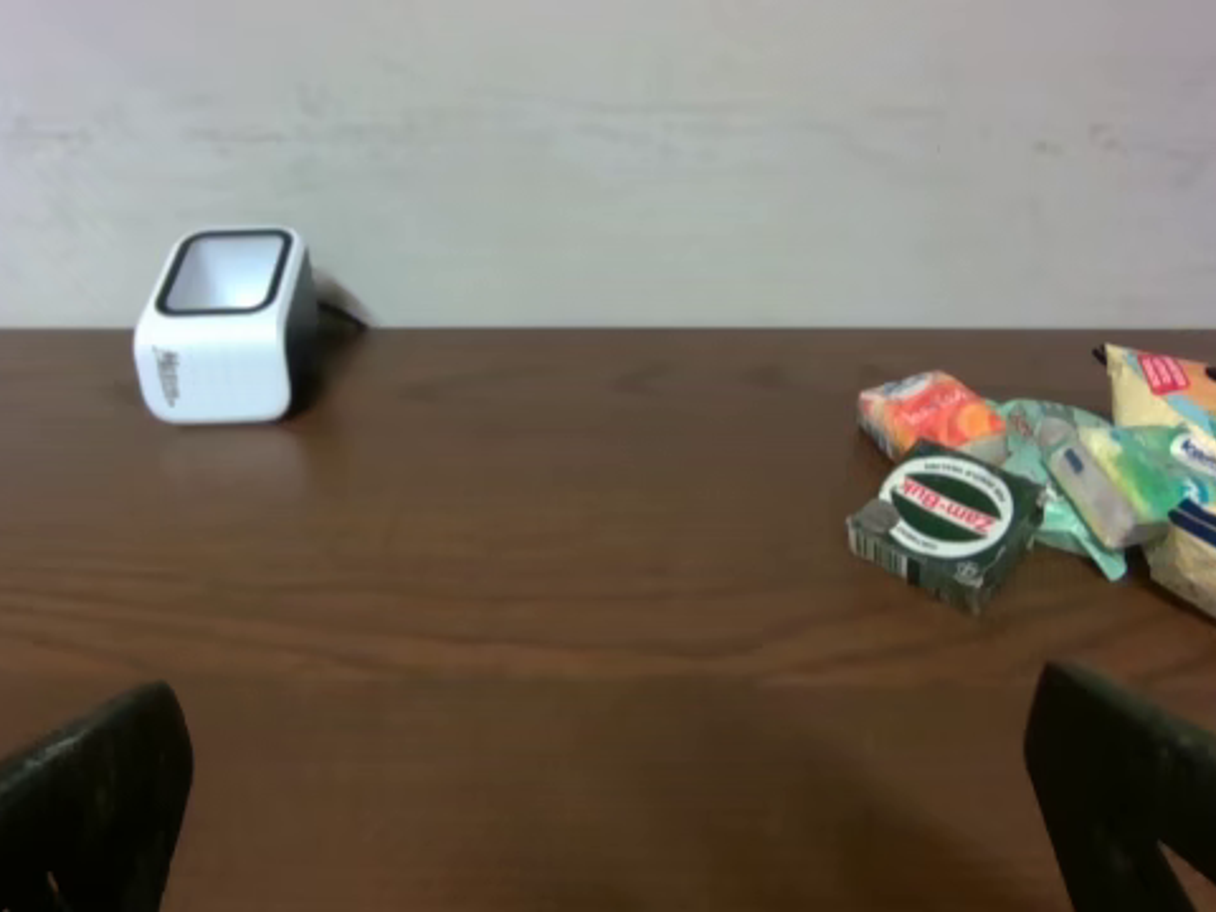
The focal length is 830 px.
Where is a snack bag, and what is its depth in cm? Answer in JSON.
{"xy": [918, 406], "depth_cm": 44.0}
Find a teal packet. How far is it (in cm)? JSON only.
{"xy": [1042, 421], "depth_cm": 42.7}
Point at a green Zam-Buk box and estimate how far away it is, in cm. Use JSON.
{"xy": [946, 528], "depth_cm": 35.7}
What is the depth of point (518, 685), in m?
0.32
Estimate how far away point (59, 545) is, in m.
0.40
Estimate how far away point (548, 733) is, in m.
0.30
